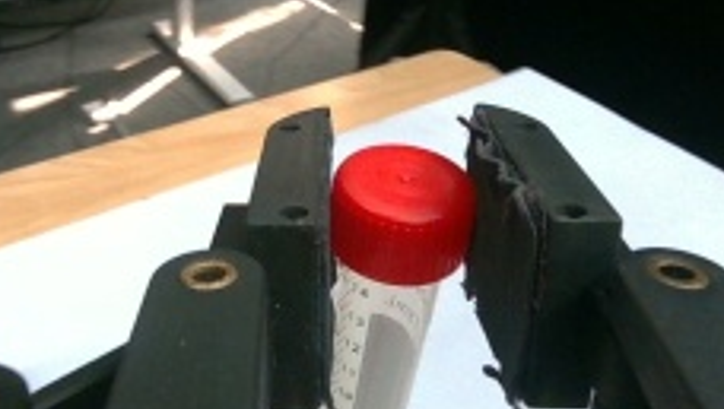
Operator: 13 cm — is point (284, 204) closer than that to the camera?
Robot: yep
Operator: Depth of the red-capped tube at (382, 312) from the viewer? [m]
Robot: 0.096
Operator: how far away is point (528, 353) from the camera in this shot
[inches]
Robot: 3.2
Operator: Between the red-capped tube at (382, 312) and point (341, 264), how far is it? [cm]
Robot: 0.9
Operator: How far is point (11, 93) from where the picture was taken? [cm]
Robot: 160.9
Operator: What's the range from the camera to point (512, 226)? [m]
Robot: 0.083
